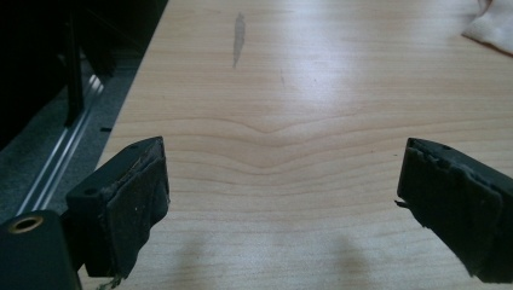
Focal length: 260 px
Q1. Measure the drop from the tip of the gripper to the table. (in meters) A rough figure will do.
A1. Roughly 0.02 metres

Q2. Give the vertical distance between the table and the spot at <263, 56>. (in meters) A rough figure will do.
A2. Roughly 0.00 metres

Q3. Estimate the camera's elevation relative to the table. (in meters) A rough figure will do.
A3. Roughly 0.11 metres

